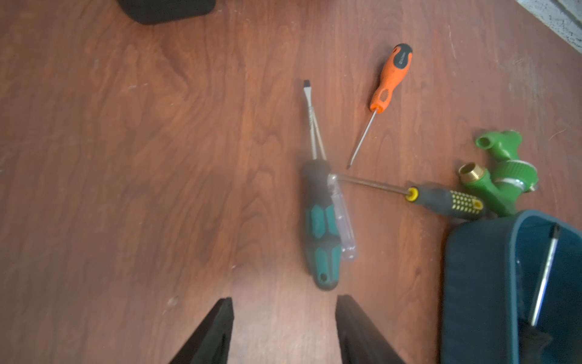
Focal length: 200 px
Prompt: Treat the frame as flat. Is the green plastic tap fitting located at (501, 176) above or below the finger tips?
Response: Above.

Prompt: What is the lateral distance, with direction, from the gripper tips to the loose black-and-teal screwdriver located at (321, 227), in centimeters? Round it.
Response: 3 centimeters right.

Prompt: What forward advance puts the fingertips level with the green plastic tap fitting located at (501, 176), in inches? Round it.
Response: 7 inches.

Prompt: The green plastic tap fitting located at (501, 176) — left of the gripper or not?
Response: No.

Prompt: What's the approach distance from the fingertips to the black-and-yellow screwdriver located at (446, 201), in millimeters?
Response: 128 millimeters.

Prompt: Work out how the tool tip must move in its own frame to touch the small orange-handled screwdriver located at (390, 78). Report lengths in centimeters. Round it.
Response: 12 centimeters right, then 9 centimeters up, then 19 centimeters forward.

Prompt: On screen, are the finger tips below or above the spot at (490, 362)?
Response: Above.

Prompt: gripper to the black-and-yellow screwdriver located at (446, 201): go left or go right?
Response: Right.

